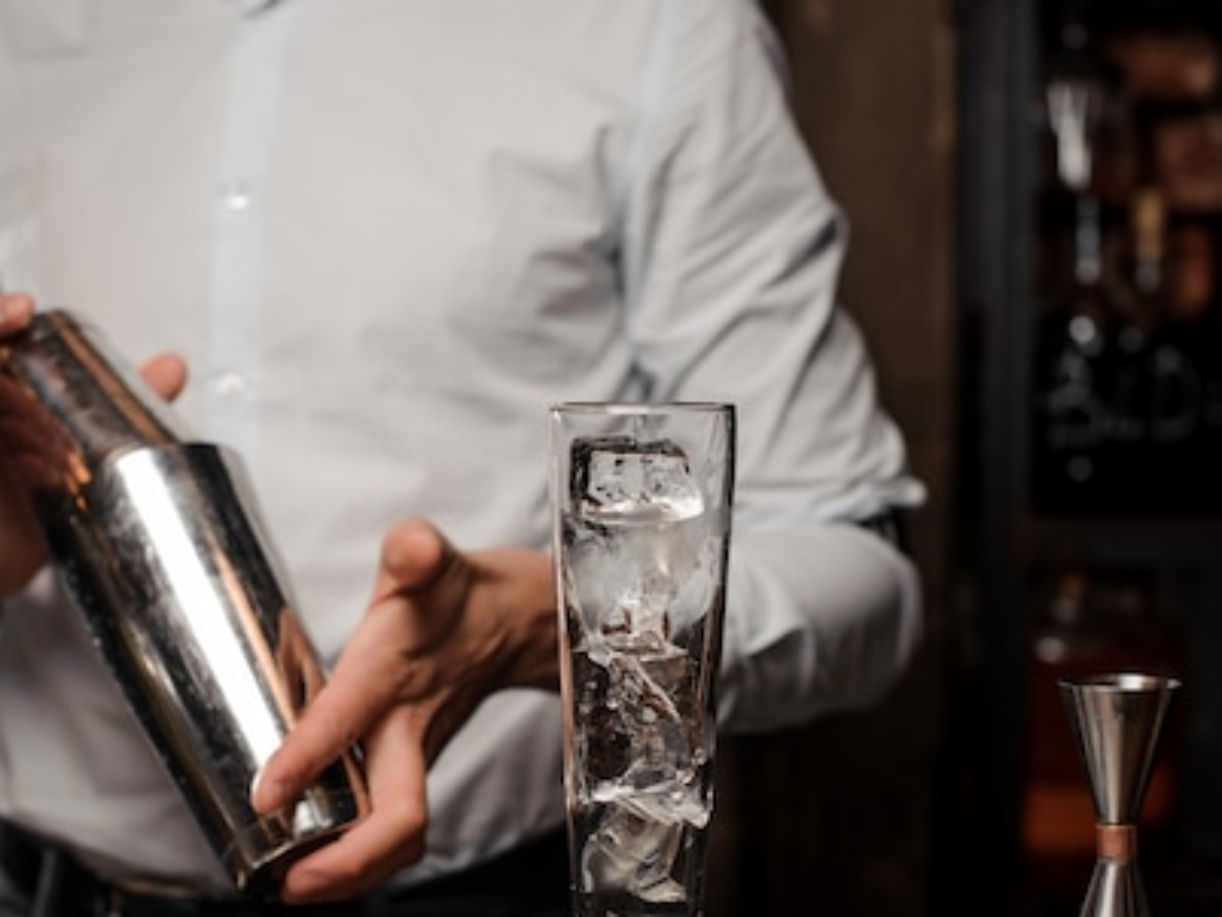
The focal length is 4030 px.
| the stainless steel cocktail shaker depth estimate | 1.5 metres |
| the stainless steel cocktail shaker at (169, 586) distance from the steel jigger at (1116, 897) | 0.4 metres |
| closest between the steel jigger and pixel (1135, 284) | the steel jigger |
| distance camera to the tall pilsner glass at (641, 723) | 1.4 metres |
| pixel (53, 214) vs pixel (1168, 373) farther | pixel (1168, 373) |
| measured depth of pixel (437, 449) | 1.9 metres |
